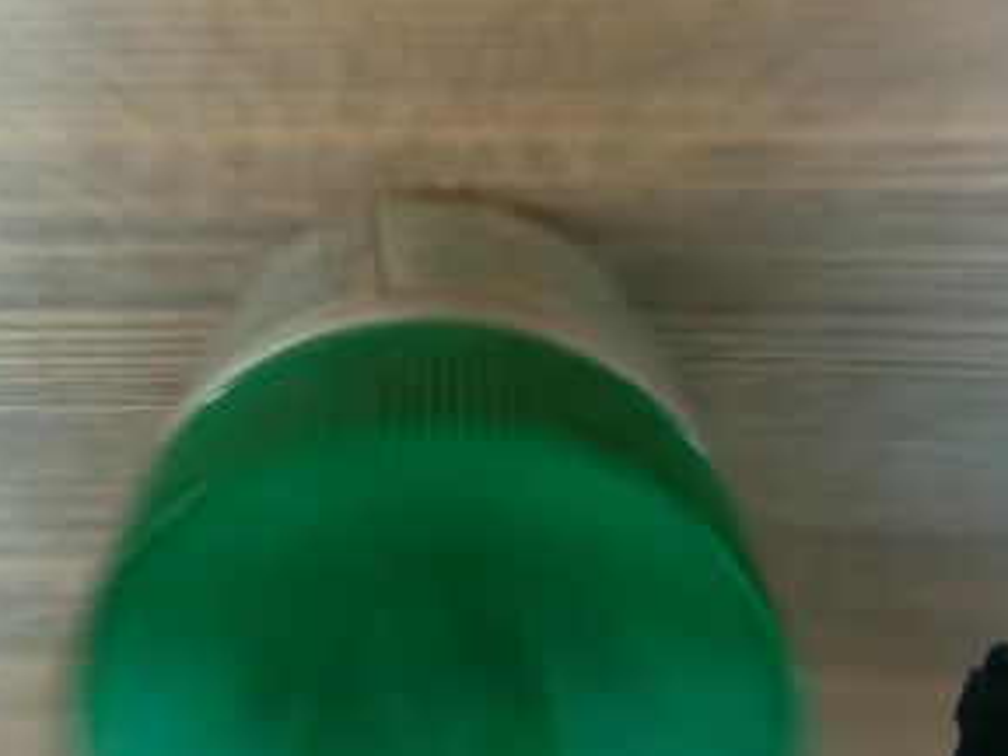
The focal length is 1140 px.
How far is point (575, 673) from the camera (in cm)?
8.7
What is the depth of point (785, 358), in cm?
16.8
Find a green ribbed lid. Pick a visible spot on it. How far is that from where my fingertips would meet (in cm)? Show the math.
Where the fingertips would meet: pixel (370, 718), depth ~ 9.5 cm
Green ribbed lid: pixel (439, 715), depth ~ 8.9 cm
Forward = object depth - fingertip depth = 8.9 - 9.5 = -0.6 cm
Right of the fingertips ~ 0.5 cm
Down from the fingertips ~ -0.3 cm
Straight-line distance = sqrt(forward**2 + right**2 + down**2) = sqrt((-0.6)**2 + 0.5**2 + (-0.3)**2) = 0.8 cm
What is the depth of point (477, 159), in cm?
16.2
